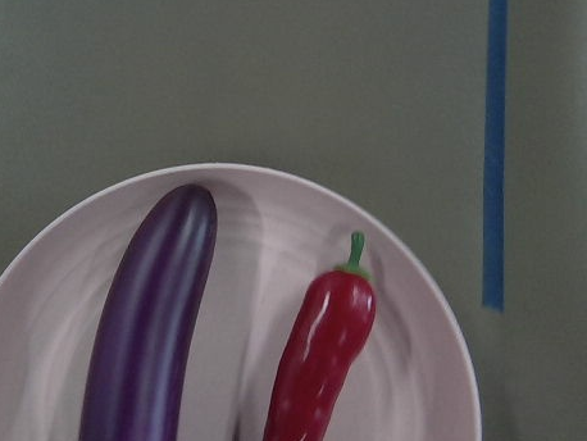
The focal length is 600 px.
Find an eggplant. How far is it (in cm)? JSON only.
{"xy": [132, 400], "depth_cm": 24.3}
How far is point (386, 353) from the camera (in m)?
0.28
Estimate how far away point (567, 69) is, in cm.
32.7
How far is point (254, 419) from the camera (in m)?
0.28
